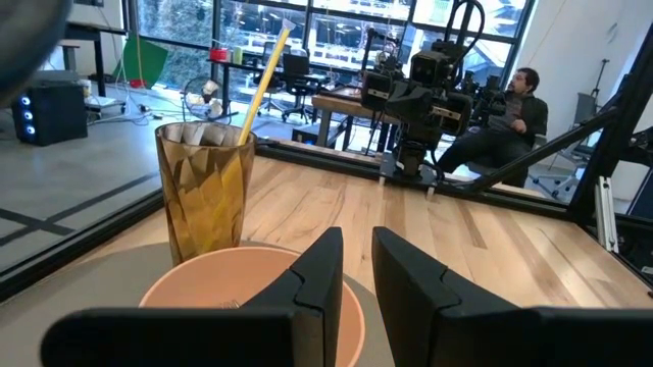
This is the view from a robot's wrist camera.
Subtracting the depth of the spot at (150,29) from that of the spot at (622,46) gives -0.74 m.
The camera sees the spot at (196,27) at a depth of 4.48 m.
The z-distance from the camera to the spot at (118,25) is 3.92 m.
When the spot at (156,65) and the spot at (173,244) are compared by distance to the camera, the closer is the spot at (173,244).
